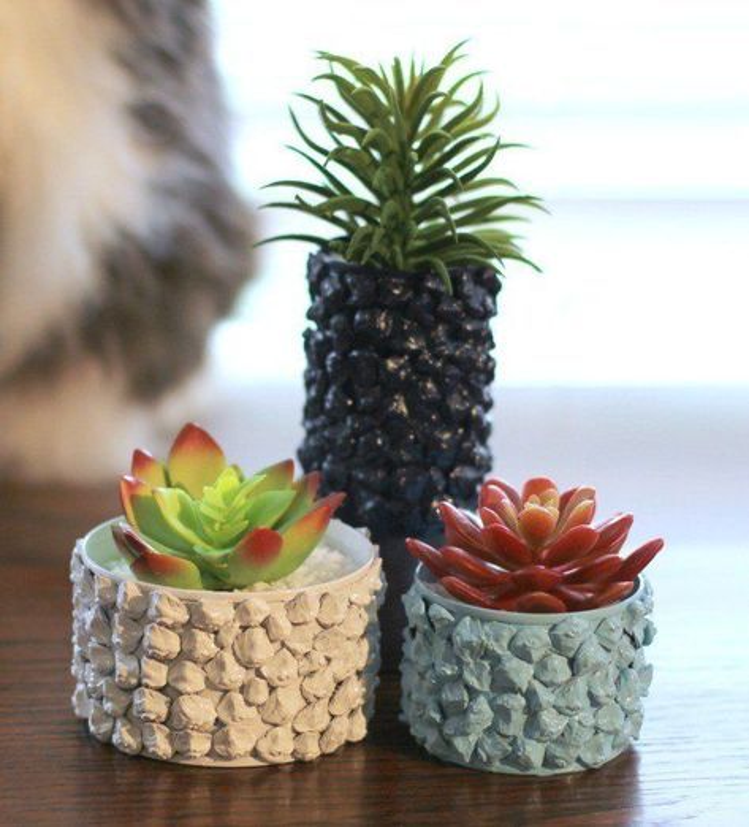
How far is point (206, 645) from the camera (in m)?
0.898
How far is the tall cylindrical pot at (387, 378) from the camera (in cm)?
96.7
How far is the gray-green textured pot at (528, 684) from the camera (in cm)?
89.4
